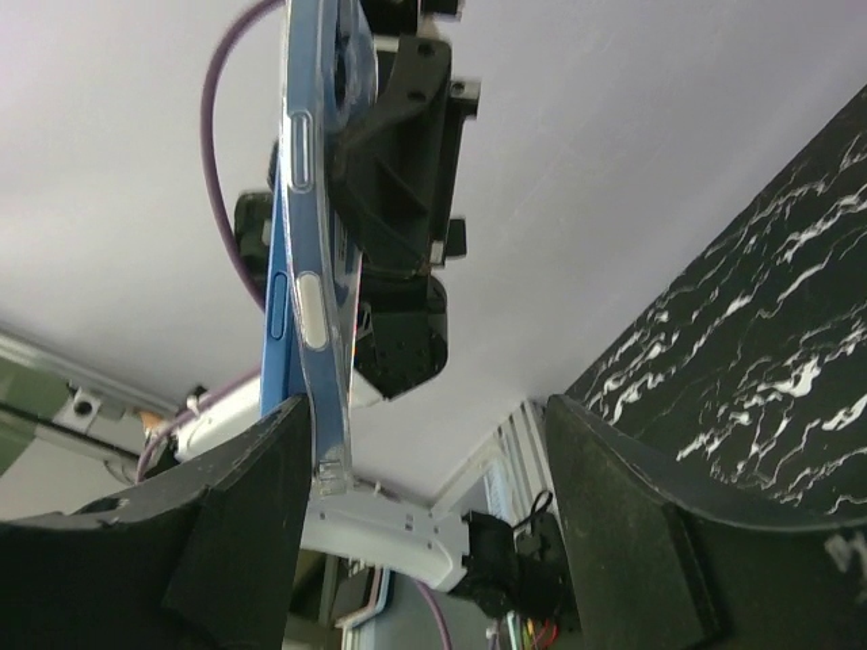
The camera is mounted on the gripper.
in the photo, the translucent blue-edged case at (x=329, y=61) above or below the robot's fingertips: Above
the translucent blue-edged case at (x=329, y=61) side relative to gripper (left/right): Left
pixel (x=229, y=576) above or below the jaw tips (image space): Below
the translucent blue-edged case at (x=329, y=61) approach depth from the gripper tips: 6.8 centimeters
